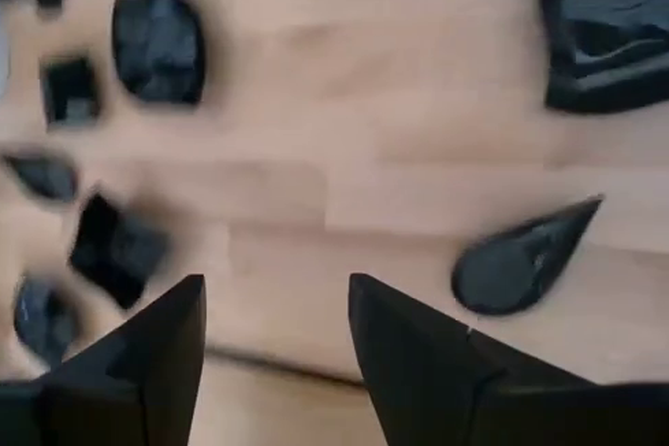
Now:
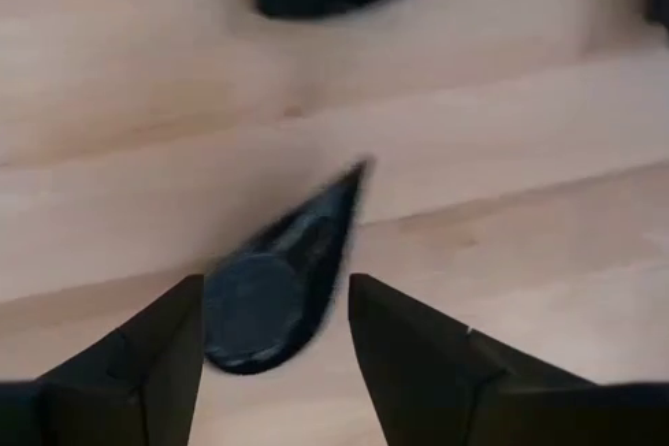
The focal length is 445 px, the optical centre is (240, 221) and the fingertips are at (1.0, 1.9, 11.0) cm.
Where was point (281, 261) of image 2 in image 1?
[520, 251]
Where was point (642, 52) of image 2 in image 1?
out of view
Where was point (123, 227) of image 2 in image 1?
[433, 205]
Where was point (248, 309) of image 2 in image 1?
[490, 275]
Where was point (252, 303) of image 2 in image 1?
[494, 271]
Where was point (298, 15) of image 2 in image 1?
[572, 110]
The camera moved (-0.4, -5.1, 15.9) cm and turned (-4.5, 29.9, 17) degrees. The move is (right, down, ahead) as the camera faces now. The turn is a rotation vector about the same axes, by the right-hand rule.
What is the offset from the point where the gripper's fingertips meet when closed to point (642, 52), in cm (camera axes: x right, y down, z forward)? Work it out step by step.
Same point in image 1: out of view, so can't triangulate
Depth ~ 17.1 cm
Right of the camera ~ 15.7 cm
Down from the camera ~ -6.6 cm
Offset = (right, down, depth) - fingertips = (15.7, -6.6, 17.1) - (1.0, 1.9, 11.0) = (14.7, -8.5, 6.1) cm
Between the fingers? no
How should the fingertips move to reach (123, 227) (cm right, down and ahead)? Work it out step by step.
Same point in image 1: (433, 205)
Lens distortion: small
Corrected for the turn = (433, 205) rotated by (4.5, -29.9, -17) degrees = (176, 153)
Shift in y = 153 - 227 = -74 px
Pixels from centre = 153 - 221 = -68 px
Depth = (focal length * move down - pixels from centre * move ahead) / shift = (445 * (-5.1) - (-68) * 15.9) / (-74) = (-2269.5 - (-1081.2)) / (-74) = -1188.3 / (-74) = 16.1 cm
Right of the camera = (x - centre x) * depth / focal length = (123 - 240) * 16.1 / 445 = -4.2 cm
Down from the camera = (y - centre y) * depth / focal length = (227 - 221) * 16.1 / 445 = 0.2 cm
Offset = (right, down, depth) - fingertips = (-4.2, 0.2, 16.1) - (1.0, 1.9, 11.0) = (-5.2, -1.7, 5.1) cm
Between the fingers? no
